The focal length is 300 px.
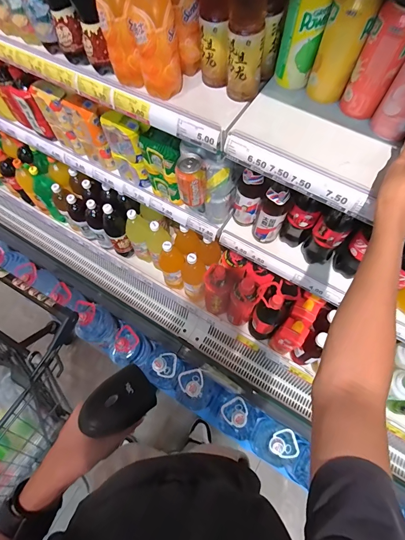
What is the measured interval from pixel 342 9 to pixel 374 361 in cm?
46.4

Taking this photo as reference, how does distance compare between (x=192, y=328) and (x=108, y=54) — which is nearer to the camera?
(x=108, y=54)

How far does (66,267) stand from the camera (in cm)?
158.7

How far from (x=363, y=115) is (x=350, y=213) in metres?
0.169

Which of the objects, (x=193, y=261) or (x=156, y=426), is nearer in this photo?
(x=193, y=261)

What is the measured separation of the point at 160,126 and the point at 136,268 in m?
0.732

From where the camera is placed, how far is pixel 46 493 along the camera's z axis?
0.355 metres

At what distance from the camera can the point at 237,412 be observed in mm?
1105

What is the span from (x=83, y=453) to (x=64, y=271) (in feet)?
4.378

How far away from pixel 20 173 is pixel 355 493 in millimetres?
1308

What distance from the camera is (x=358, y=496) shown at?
0.780 feet

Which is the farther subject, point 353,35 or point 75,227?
point 75,227

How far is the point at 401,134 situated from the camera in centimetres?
48.2

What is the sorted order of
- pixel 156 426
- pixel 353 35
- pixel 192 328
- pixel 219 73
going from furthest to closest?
pixel 156 426, pixel 192 328, pixel 219 73, pixel 353 35

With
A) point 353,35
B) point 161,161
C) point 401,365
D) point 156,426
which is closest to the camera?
point 353,35

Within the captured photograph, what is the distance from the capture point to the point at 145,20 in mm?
453

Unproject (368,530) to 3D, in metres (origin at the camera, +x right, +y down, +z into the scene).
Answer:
(0.118, 0.186, 0.216)

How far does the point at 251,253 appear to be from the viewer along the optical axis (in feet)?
2.688

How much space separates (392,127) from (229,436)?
1.216 metres

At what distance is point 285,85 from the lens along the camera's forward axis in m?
0.548

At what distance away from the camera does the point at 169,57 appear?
1.656ft

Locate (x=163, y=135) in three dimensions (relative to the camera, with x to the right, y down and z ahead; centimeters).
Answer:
(-9.1, -31.6, 71.3)

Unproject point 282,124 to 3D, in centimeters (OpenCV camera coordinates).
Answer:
(14.3, -25.9, 54.2)
